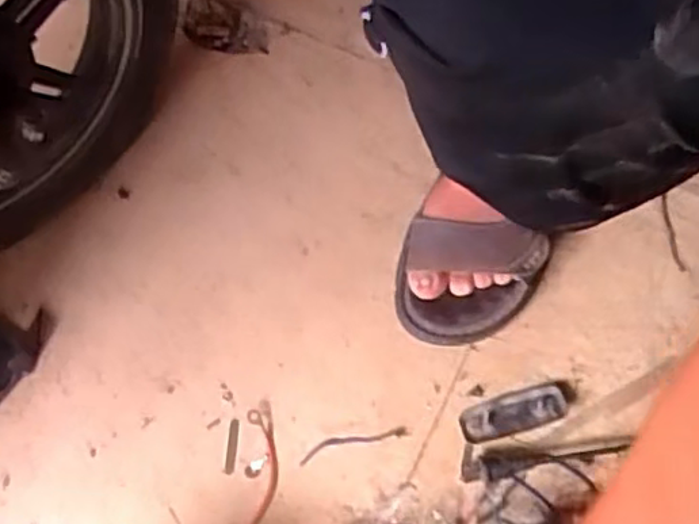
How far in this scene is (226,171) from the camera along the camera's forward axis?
754 millimetres

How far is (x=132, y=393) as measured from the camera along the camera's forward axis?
0.679 m

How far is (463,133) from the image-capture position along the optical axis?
0.277 metres

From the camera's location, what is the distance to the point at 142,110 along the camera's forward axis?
2.359 ft

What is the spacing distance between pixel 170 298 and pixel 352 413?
19.0 cm

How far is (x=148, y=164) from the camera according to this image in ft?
2.485

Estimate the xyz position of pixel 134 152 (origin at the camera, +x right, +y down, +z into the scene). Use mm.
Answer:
(-202, -103, 760)

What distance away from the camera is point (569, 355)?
672 mm

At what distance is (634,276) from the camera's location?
27.34 inches

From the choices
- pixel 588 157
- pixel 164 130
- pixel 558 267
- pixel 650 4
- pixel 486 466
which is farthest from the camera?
pixel 164 130

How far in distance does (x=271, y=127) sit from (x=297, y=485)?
33.1 cm

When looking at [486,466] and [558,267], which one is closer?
[486,466]

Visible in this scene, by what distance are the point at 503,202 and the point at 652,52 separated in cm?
9.3

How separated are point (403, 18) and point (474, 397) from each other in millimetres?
436

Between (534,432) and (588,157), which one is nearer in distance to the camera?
(588,157)

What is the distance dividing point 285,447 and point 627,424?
278mm

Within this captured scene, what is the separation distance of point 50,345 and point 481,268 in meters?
0.373

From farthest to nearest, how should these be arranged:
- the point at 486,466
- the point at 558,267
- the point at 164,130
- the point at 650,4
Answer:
the point at 164,130 → the point at 558,267 → the point at 486,466 → the point at 650,4

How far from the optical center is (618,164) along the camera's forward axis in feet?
0.829

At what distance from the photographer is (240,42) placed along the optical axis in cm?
80.2

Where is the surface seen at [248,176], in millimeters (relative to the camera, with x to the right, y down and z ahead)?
(-94, -79, 751)

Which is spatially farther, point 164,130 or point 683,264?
point 164,130

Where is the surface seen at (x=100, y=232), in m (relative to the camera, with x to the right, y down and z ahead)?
(-0.226, -0.027, 0.732)
